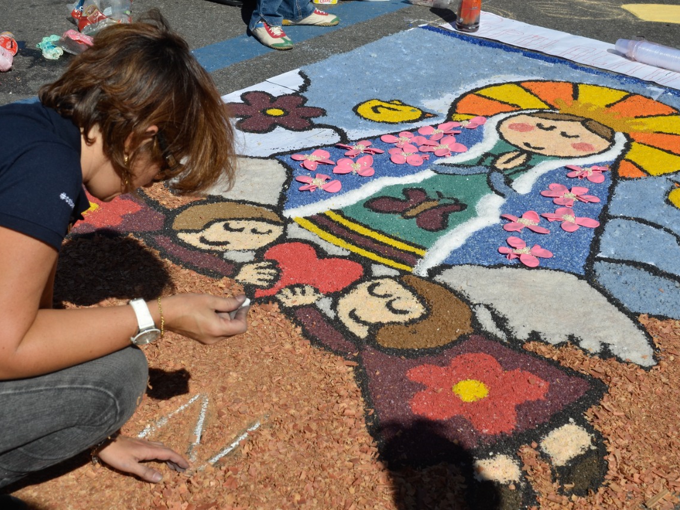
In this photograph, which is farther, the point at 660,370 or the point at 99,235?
the point at 99,235

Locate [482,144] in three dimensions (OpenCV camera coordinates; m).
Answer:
(0.78, -0.61, 3.83)

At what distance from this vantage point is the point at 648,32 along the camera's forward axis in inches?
231

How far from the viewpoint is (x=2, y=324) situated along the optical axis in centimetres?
135

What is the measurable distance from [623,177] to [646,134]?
62 centimetres

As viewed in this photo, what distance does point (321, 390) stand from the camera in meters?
2.22

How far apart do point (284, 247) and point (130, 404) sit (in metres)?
1.31

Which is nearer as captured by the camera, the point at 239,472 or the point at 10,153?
the point at 10,153

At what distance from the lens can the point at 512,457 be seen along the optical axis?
201cm

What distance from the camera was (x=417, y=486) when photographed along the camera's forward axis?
1.90m

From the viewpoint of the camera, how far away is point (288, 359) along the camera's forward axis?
7.68 feet

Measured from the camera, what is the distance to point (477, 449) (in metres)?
2.03

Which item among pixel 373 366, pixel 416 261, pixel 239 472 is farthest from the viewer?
pixel 416 261

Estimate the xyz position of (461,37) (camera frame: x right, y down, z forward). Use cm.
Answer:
(93, -168, 536)

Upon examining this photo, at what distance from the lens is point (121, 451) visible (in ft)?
6.26

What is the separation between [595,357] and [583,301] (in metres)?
0.34

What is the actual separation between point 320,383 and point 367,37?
380 centimetres

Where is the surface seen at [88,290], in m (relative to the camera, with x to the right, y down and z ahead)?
(-0.95, 0.13, 2.61)

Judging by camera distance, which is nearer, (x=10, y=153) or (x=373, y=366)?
(x=10, y=153)

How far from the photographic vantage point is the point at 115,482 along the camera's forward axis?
1910 millimetres

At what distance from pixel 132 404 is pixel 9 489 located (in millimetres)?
479

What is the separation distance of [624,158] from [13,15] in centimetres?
484

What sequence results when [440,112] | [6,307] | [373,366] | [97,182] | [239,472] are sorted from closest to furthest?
[6,307] → [97,182] → [239,472] → [373,366] → [440,112]
